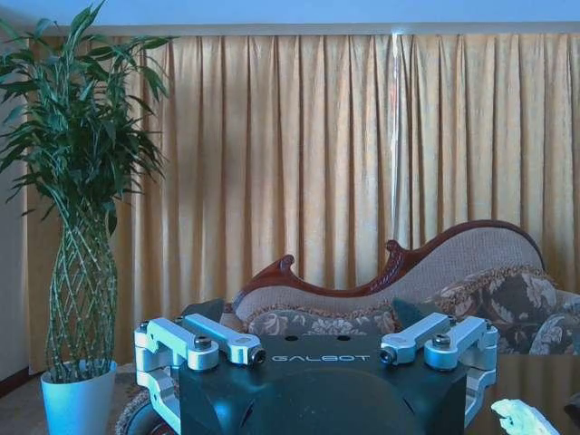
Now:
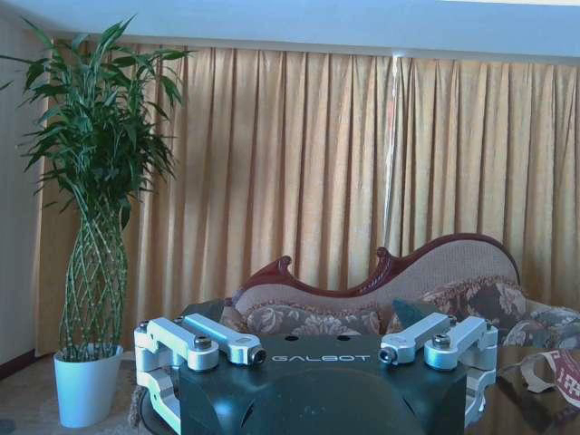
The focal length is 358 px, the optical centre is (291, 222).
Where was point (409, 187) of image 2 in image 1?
[416, 174]
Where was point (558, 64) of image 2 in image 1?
[572, 33]
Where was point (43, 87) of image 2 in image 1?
[14, 84]
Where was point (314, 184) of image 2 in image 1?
[314, 176]
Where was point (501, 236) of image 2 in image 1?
[519, 221]
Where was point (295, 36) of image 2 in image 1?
[286, 17]
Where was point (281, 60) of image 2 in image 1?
[272, 45]
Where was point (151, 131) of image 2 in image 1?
[135, 128]
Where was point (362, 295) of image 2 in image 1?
[374, 294]
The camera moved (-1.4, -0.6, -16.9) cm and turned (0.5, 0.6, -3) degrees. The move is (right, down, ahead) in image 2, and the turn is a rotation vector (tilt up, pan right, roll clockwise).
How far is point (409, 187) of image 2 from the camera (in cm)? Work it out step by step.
Same point in image 1: (416, 174)
Lens distortion: small
With the camera's turn undone = (416, 174) rotated by (-0.5, -0.6, 3) degrees = (414, 184)
Shift in x = 414 - 409 = 5 px, too small to triangulate
Depth ~ 263.9 cm
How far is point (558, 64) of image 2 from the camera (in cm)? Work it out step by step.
Same point in image 1: (572, 33)
Lens distortion: small
With the camera's turn undone = (572, 33) rotated by (-0.5, -0.6, 3) degrees = (574, 53)
Shift in x = 574 - 558 = 16 px
Pixels from centre = 574 - 291 = 283 px
Depth = (focal length * move right - pixels from centre * move ahead) / shift = (358 * (-1.4) - 283 * (-16.9)) / 16 = (-501.2 - (-4782.7)) / 16 = 4281.5 / 16 = 267.6 cm
